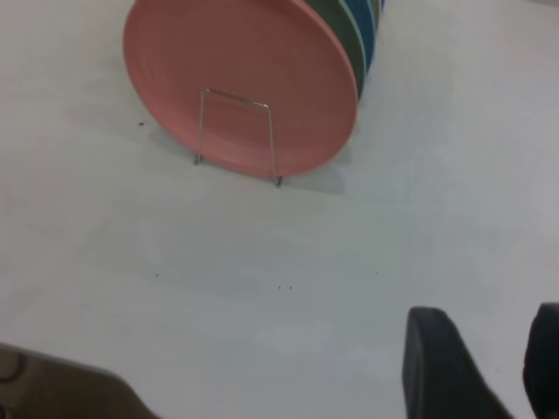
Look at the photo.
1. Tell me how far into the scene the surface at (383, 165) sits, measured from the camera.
531 mm
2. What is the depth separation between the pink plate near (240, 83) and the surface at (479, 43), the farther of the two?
171 mm
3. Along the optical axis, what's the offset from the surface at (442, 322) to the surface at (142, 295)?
332 mm
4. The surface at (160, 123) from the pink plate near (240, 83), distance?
94 mm
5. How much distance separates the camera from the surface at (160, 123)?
504 mm
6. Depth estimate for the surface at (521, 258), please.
484 mm
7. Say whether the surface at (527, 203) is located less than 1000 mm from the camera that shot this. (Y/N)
Y
